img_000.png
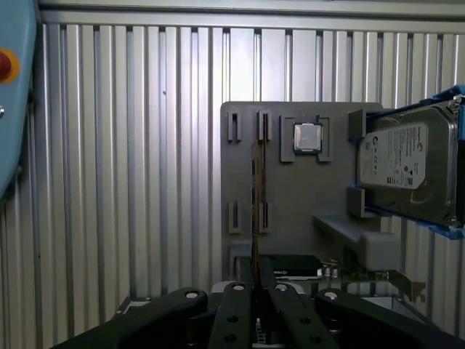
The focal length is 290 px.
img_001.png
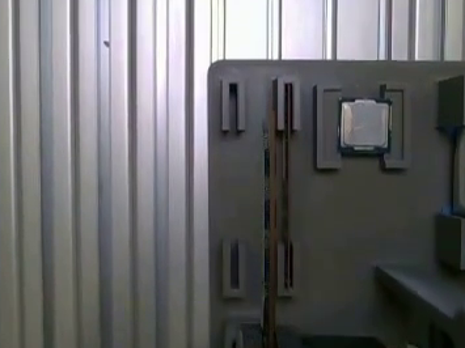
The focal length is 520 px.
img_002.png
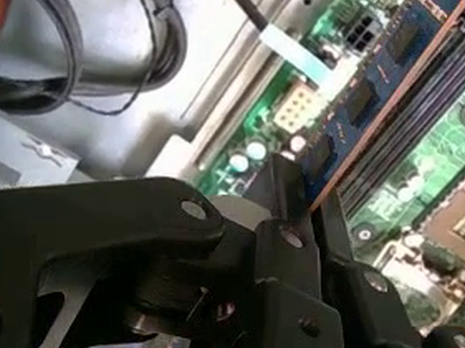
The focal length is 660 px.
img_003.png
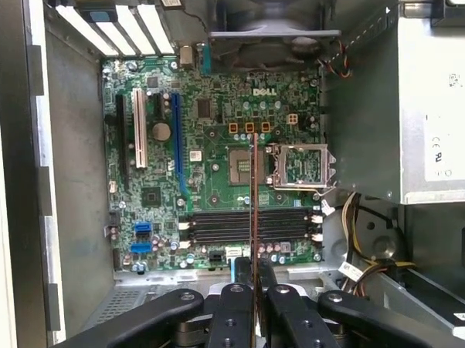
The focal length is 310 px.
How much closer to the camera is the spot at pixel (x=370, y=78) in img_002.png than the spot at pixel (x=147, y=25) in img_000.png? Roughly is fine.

8 in.

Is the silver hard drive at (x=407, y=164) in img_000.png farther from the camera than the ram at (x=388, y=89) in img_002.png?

Yep.

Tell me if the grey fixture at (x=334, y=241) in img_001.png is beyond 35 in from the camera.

Nope.

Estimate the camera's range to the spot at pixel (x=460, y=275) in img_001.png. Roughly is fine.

Roughly 14 in.

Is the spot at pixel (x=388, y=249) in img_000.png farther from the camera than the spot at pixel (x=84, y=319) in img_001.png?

Nope.

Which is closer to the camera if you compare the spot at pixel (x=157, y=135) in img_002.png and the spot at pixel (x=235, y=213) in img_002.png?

The spot at pixel (x=235, y=213) in img_002.png.

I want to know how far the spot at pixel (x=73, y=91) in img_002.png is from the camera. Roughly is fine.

Roughly 11 in.

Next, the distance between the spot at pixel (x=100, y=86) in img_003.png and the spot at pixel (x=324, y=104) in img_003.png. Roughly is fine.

Roughly 10 in.

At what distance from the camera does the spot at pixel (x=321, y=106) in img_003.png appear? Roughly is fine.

Roughly 14 in.

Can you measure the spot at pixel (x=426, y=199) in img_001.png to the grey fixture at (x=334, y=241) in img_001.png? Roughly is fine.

Roughly 3 in.

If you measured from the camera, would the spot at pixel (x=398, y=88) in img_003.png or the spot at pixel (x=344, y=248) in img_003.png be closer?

The spot at pixel (x=398, y=88) in img_003.png.

